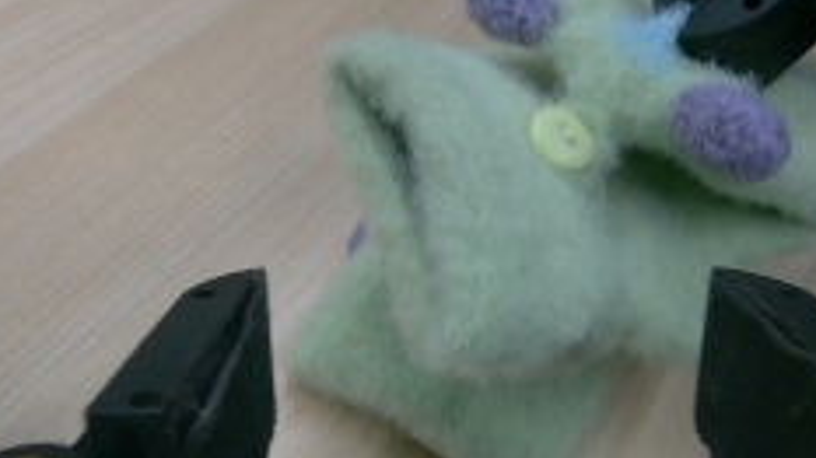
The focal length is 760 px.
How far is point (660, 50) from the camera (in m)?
0.120
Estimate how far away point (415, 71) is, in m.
0.111
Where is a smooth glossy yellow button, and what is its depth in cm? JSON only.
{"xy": [565, 138], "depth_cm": 11.9}
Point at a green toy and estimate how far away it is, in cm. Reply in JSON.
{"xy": [562, 267], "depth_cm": 11.1}
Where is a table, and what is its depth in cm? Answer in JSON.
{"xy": [36, 71], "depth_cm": 19.6}
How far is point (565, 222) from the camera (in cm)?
11.5
